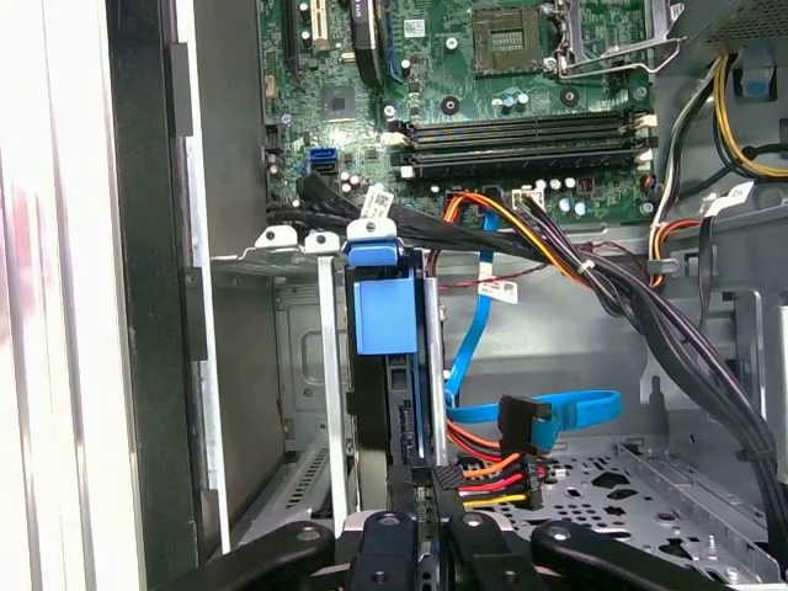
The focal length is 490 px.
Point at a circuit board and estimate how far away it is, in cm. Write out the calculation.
Location: (474, 54)
Edges: (264, 112), (603, 112)
Span in the image = 603 − 264 = 339 px
True span ≈ 21.3 cm
Distance from the camera = focal length × true span / span in the image = 490 × 21.3 / 339 = 30.8 cm
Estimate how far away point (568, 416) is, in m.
0.198
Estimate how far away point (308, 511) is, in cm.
21.6
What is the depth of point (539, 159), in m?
0.287
